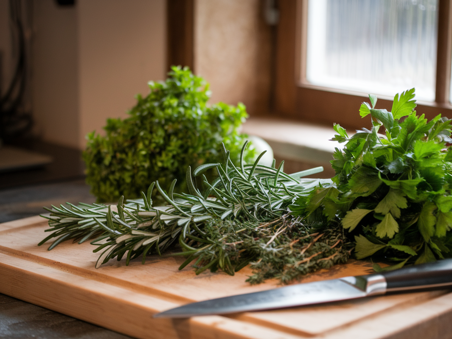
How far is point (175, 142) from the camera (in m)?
1.336
